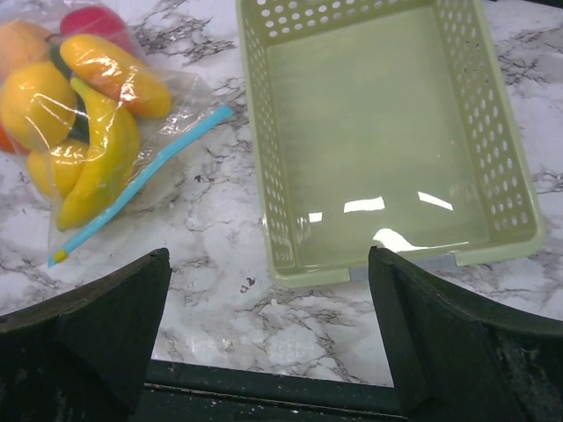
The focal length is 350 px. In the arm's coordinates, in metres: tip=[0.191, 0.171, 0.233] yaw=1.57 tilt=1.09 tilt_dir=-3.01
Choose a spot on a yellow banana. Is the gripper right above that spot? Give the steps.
Yellow banana: at (112, 154)
Spot straight below the gripper: (318, 270)
Offset right in the picture ≈ -0.208 m
Offset up in the picture ≈ 0.120 m
Picture right, in the arm's axes = (cos(yaw), sin(yaw)) = (cos(1.57), sin(1.57)) = (0.001, 1.000)
Picture up, in the arm's axes = (-sin(yaw), cos(yaw)) = (-1.000, 0.001)
Move = offset right × picture right + offset up × picture up = -0.208 × (0.001, 1.000) + 0.120 × (-1.000, 0.001) = (-0.120, -0.208) m
Target = tip + move = (0.191, 0.171) + (-0.120, -0.208) = (0.071, -0.037) m
Length of the move = √((-0.120)² + (-0.208)²) = 0.240 m
Lined up (within 0.02 m)? 0.240 ≥ 0.02, so no
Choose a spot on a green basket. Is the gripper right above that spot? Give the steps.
Green basket: at (388, 144)
Spot straight below the gripper: (318, 270)
Offset right in the picture ≈ 0.067 m
Offset up in the picture ≈ 0.132 m
Picture right, in the arm's axes = (cos(yaw), sin(yaw)) = (cos(1.57), sin(1.57)) = (0.001, 1.000)
Picture up, in the arm's axes = (-sin(yaw), cos(yaw)) = (-1.000, 0.001)
Move = offset right × picture right + offset up × picture up = 0.067 × (0.001, 1.000) + 0.132 × (-1.000, 0.001) = (-0.132, 0.067) m
Target = tip + move = (0.191, 0.171) + (-0.132, 0.067) = (0.059, 0.238) m
Length of the move = √((-0.132)² + 0.067²) = 0.148 m
Lined up (within 0.02 m)? 0.148 ≥ 0.02, so no
